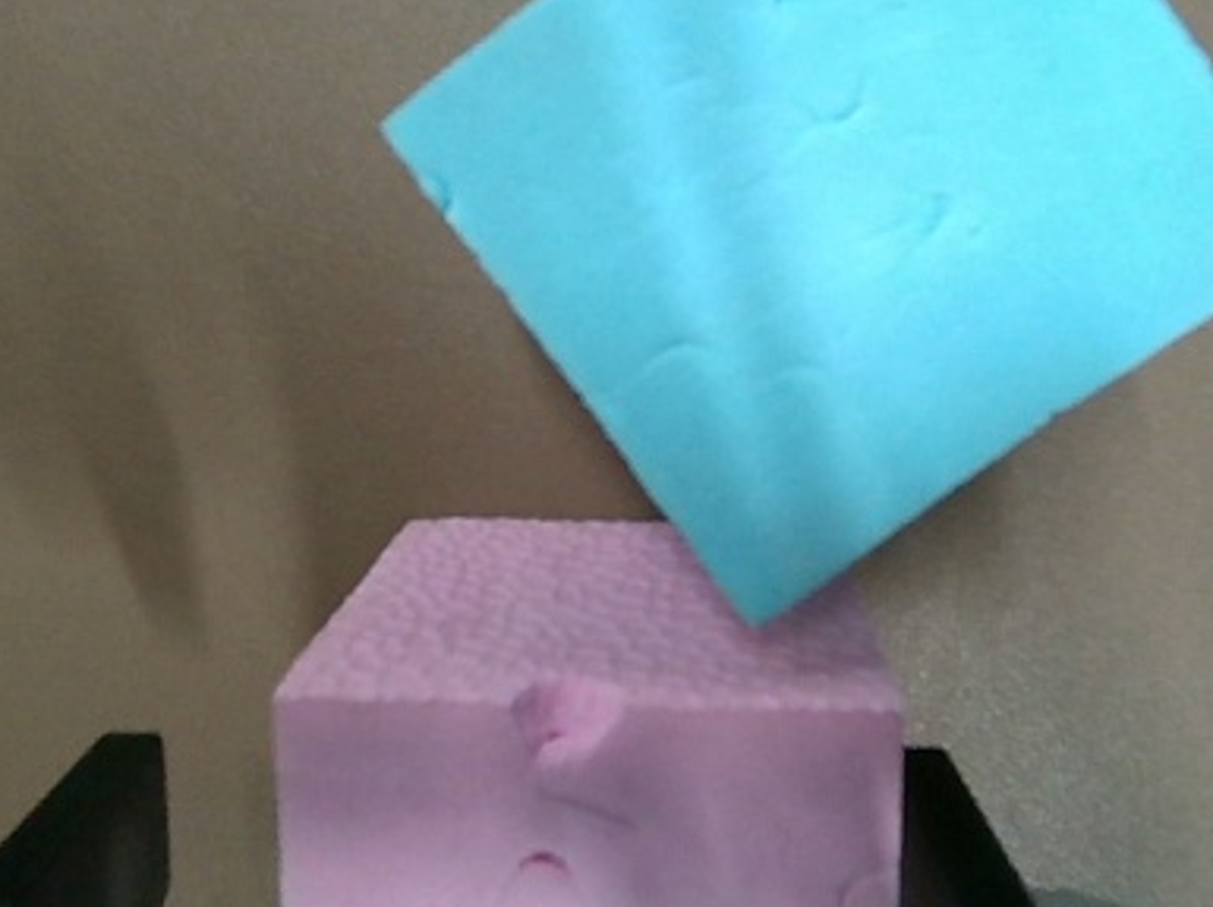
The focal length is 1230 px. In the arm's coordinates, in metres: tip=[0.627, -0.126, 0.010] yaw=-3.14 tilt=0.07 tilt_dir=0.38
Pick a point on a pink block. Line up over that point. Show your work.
Pink block: pixel (587, 814)
Spot straight below the gripper: (525, 808)
Error right in the image ≈ 0.013 m
Error up in the image ≈ 0.022 m
Image right, in the arm's axes = (cos(yaw), sin(yaw)) = (cos(-3.14), sin(-3.14)) = (-1.000, -0.002)
Image up, in the arm's axes = (-sin(yaw), cos(yaw)) = (0.002, -1.000)
Move = error right × image right + error up × image up = 0.013 × (-1.000, -0.002) + 0.022 × (0.002, -1.000) = (-0.013, -0.022) m
Goal = tip + move = (0.627, -0.126) + (-0.013, -0.022) = (0.614, -0.148) m
Distance to move = √((-0.013)² + (-0.022)²) = 0.026 m
Lined up to begin with (within 0.02 m)? 0.026 ≥ 0.02, so no
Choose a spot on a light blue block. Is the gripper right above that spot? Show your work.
Light blue block: pixel (861, 162)
Spot straight below the gripper: (525, 808)
Error right in the image ≈ 0.038 m
Error up in the image ≈ 0.084 m
Image right, in the arm's axes = (cos(yaw), sin(yaw)) = (cos(-3.14), sin(-3.14)) = (-1.000, -0.002)
Image up, in the arm's axes = (-sin(yaw), cos(yaw)) = (0.002, -1.000)
Move = error right × image right + error up × image up = 0.038 × (-1.000, -0.002) + 0.084 × (0.002, -1.000) = (-0.038, -0.084) m
Goal = tip + move = (0.627, -0.126) + (-0.038, -0.084) = (0.589, -0.210) m
Distance to move = √((-0.038)² + (-0.084)²) = 0.092 m
Lined up (within 0.02 m)? 0.092 ≥ 0.02, so no
